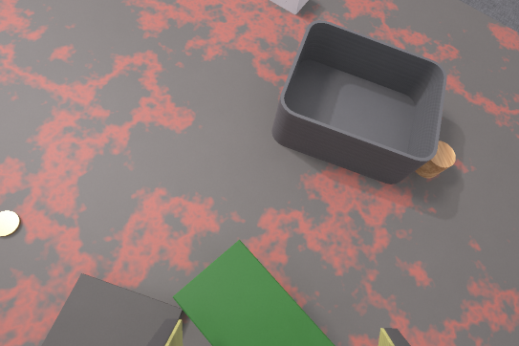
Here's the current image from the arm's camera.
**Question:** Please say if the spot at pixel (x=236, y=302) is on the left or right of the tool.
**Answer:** Left

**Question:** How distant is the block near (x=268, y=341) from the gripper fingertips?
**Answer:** 28 mm

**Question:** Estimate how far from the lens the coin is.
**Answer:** 204 mm

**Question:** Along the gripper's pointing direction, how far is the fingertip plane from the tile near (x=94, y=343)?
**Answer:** 47 mm

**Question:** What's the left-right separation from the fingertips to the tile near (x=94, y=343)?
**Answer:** Left by 117 mm

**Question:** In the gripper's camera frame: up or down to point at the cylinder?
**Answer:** Up

